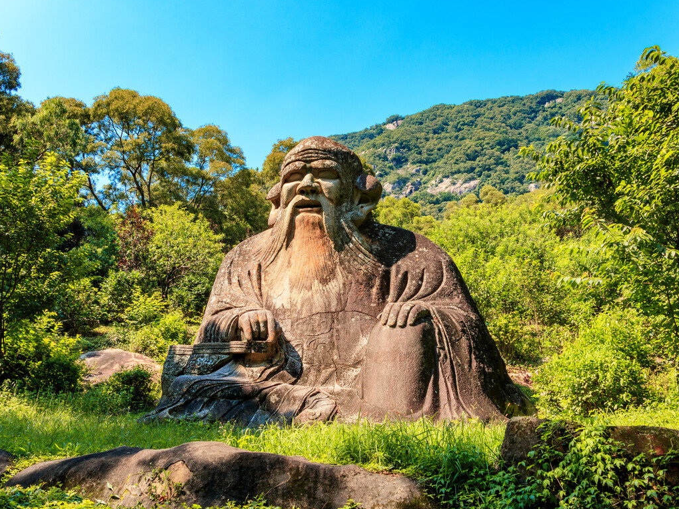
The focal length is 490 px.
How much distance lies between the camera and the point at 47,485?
2.74 meters

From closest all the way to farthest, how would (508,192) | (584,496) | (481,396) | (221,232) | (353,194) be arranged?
1. (584,496)
2. (481,396)
3. (353,194)
4. (221,232)
5. (508,192)

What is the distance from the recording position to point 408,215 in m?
35.4

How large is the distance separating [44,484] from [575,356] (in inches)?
234

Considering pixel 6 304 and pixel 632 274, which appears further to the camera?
pixel 6 304

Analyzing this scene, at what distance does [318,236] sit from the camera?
18.8ft

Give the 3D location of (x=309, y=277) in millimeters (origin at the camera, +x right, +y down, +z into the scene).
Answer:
(-350, 265, 5710)

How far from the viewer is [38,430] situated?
4.34 metres

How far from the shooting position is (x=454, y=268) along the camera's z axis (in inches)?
227

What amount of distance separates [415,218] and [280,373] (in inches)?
1234

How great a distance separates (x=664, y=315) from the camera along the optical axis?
5258 millimetres

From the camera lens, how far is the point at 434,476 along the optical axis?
2.82 meters

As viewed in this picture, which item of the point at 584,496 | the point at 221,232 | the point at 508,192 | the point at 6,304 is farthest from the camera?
the point at 508,192

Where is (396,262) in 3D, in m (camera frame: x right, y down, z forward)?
(0.66, 0.10, 5.82)

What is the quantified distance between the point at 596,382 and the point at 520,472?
4146 mm

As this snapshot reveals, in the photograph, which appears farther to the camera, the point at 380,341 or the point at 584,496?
the point at 380,341

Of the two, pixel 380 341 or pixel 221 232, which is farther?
pixel 221 232

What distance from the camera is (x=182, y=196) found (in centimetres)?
2437

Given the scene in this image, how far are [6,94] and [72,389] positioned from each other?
1599cm

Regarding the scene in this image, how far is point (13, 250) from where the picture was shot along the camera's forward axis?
735 cm

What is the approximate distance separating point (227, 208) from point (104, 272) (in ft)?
26.7

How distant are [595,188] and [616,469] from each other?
3933mm

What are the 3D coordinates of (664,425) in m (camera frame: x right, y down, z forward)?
(3.13, 1.65, 4.84)
